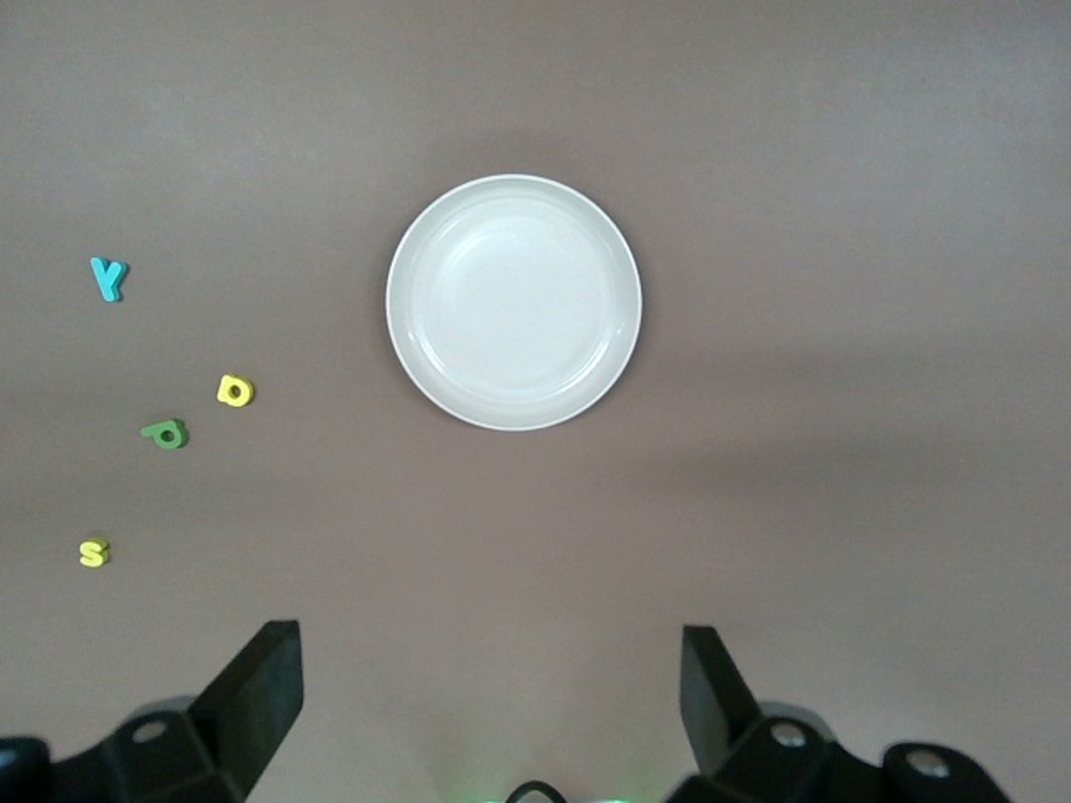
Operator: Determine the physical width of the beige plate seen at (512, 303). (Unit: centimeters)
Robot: 19.9 centimeters
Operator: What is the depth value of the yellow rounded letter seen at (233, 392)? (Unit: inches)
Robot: 21.3 inches
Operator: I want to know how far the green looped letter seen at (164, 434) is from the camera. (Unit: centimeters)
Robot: 54.9 centimeters
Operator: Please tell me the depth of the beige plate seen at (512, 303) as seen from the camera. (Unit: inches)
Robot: 20.5 inches
